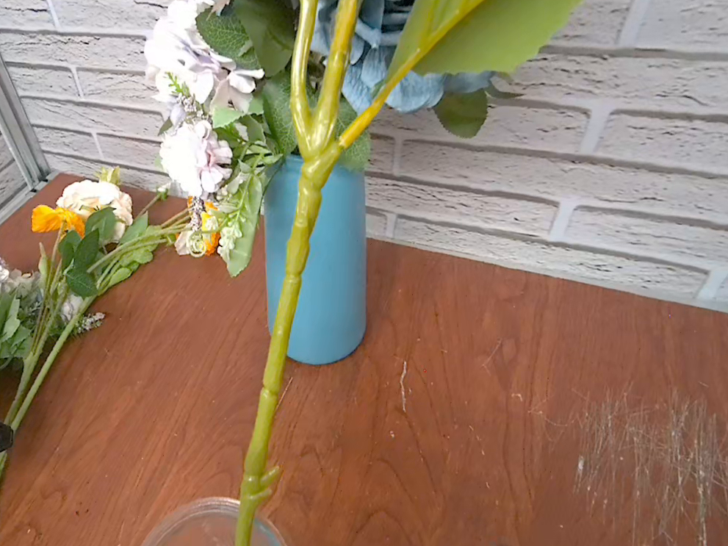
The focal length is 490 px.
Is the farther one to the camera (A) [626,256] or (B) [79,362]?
(A) [626,256]

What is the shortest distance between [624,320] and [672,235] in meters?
0.090

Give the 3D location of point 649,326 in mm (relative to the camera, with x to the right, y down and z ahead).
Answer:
(253, 49, 551)

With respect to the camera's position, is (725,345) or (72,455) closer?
(72,455)

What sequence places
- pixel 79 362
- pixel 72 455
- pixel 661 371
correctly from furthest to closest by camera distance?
pixel 661 371 → pixel 79 362 → pixel 72 455

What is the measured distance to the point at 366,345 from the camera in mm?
515

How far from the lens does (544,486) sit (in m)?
0.429

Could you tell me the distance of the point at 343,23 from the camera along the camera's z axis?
0.131 m

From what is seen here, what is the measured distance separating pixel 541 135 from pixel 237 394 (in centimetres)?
37.4

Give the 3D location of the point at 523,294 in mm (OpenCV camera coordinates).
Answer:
(153, 22, 574)

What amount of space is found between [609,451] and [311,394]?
9.50 inches

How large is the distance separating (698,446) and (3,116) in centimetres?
92.1

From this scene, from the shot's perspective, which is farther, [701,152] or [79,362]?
[701,152]

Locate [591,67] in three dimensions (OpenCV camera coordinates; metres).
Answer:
(0.182, -0.163, 0.497)

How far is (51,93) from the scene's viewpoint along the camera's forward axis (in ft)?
2.187

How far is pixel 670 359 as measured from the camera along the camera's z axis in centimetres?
52.4

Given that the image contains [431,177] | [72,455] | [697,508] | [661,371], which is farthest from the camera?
[431,177]

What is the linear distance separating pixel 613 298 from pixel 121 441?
50.0cm

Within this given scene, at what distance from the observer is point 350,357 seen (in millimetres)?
504

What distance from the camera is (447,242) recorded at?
0.641 m

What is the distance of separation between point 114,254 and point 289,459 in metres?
0.318

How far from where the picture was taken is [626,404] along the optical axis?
1.602 feet

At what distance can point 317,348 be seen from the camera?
0.471 meters
